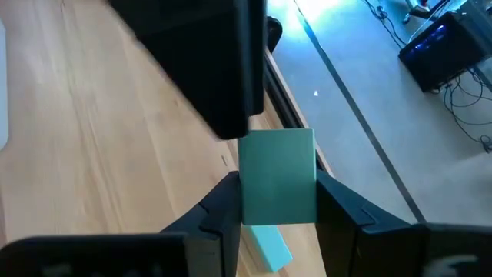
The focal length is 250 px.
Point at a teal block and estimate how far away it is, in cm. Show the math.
Position in the image: (277, 156)
Edges: (276, 130), (279, 224)
Span in the image = sqrt((279 - 276)^2 + (224 - 130)^2) = 94 px
Physical span: about 3.5 cm
Depth = focal length * physical span / span in the image = 250 * 3.5 / 94 = 9.3 cm
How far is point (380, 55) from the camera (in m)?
2.339
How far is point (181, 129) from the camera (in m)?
0.319
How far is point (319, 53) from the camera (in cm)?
201.2
